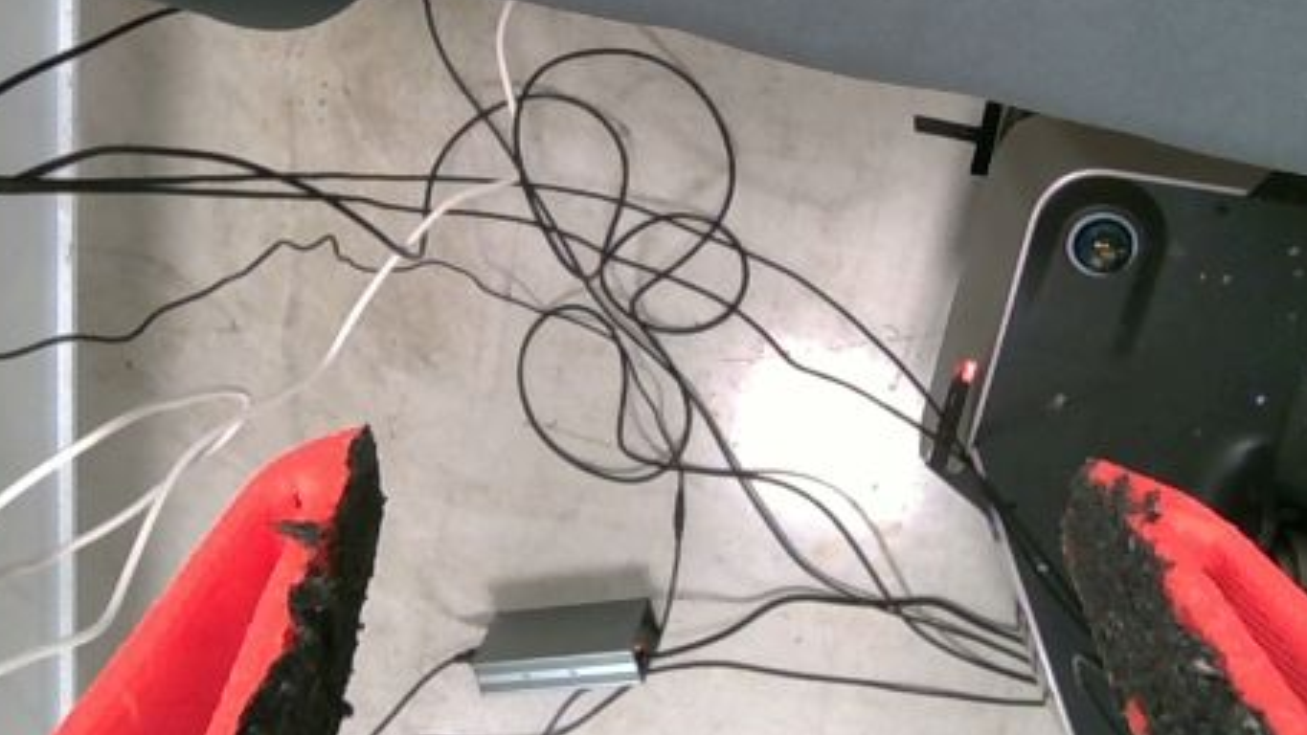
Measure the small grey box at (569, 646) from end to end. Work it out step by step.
Real span ≈ 22.9 cm
Edge pixels: (476, 655), (656, 639)
Span in pixels = sqrt((656 - 476)^2 + (655 - 639)^2) = 181 px
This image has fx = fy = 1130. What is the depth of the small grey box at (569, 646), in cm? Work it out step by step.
Distance from the camera = focal length * real span / span in pixels = 1130 * 22.9 / 181 = 143.0 cm
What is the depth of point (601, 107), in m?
1.22
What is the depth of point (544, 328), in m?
1.32
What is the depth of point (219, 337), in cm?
145.3
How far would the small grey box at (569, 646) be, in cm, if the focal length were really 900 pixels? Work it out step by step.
Distance from the camera = focal length * real span / span in pixels = 900 * 22.9 / 181 = 113.9 cm
